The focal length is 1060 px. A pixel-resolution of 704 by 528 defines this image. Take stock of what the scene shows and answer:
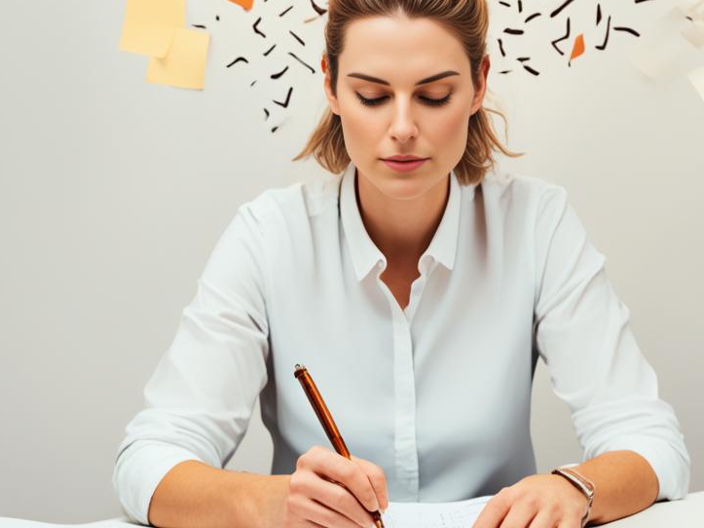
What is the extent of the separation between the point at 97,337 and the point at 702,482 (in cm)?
105

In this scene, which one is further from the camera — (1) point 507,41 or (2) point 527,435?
(1) point 507,41

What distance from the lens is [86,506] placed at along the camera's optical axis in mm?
1865

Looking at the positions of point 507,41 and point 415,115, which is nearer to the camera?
point 415,115

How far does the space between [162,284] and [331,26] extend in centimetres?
66

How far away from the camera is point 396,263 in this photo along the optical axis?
142 cm

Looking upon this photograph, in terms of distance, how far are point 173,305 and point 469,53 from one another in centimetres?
77

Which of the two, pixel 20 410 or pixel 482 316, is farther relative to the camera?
pixel 20 410

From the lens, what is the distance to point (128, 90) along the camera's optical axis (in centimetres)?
181

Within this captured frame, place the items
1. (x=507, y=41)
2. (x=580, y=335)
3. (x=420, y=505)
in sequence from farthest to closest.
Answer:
1. (x=507, y=41)
2. (x=580, y=335)
3. (x=420, y=505)

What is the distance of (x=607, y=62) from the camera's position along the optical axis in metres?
1.74

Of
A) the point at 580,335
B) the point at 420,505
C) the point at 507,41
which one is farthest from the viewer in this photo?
the point at 507,41

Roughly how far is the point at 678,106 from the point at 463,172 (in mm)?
498

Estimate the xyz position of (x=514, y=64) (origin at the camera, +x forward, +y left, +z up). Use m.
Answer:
(1.77, -0.27, 0.34)

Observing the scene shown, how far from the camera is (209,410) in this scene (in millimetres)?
1250

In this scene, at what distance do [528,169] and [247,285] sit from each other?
0.63 meters

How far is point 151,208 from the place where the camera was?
1.83 m

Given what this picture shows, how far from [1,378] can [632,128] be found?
3.71 ft

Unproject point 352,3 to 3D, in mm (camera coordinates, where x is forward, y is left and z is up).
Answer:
(1300, 0, 318)

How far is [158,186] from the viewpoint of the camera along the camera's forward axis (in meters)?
1.82

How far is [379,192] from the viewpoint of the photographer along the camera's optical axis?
1393 mm

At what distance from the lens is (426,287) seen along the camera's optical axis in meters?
1.38

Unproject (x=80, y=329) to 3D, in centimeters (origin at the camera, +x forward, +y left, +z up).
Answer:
(184, 45, -11)
